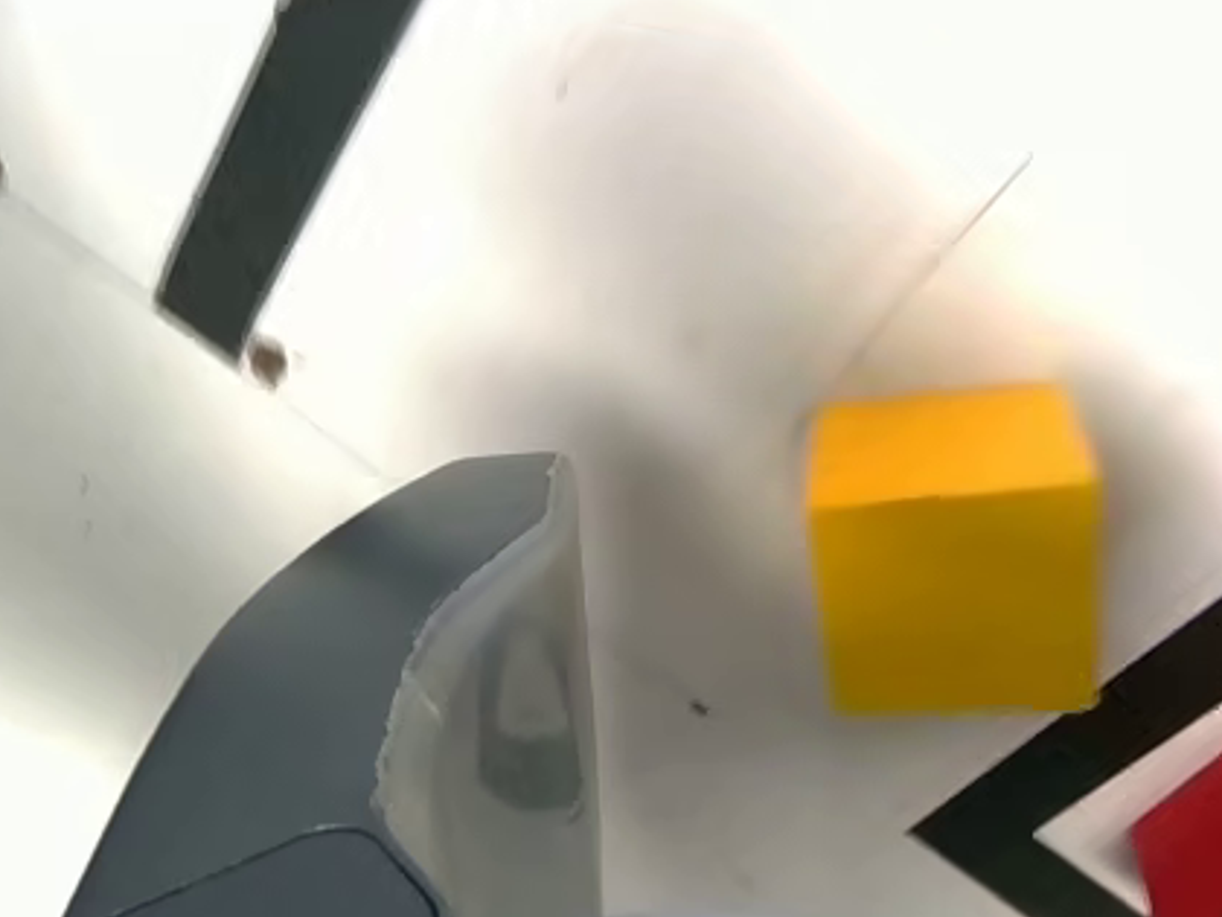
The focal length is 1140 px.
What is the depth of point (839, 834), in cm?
24.7
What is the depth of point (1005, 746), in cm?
22.6
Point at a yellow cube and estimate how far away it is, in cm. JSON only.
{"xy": [952, 499], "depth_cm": 16.0}
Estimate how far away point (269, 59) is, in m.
0.191
